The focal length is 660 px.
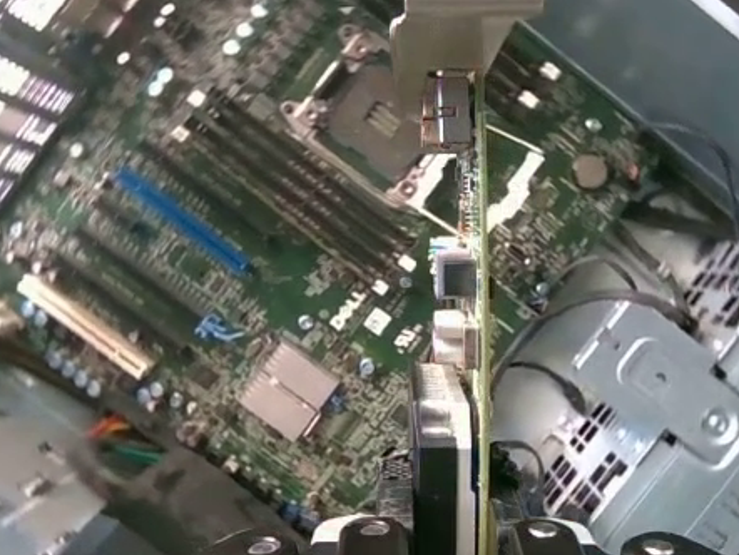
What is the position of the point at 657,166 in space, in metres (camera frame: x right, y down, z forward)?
(0.175, -0.067, 0.387)

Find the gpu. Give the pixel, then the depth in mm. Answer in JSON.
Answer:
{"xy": [458, 376], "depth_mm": 148}

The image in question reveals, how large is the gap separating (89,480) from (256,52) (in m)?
0.246

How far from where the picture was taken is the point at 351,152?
0.384 meters

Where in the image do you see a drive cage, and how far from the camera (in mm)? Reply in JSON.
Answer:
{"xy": [684, 376], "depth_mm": 303}

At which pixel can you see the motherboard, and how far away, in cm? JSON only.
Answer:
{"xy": [234, 258], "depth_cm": 38.2}

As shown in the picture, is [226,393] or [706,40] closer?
[706,40]

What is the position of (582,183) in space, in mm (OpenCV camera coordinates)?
(124, -55, 375)

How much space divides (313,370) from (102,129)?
0.608 ft

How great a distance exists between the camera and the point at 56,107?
372 mm

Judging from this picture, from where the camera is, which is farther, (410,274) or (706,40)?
(410,274)

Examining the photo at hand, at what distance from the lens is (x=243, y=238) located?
1.275ft

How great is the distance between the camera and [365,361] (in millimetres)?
382

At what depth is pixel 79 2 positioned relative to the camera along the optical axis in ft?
1.184

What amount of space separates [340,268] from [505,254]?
0.097 m

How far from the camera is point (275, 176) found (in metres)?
0.385

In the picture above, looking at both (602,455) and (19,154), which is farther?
(19,154)

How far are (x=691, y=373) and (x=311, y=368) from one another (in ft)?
0.666

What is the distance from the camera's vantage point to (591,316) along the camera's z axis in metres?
0.390

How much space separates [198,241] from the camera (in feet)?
1.273
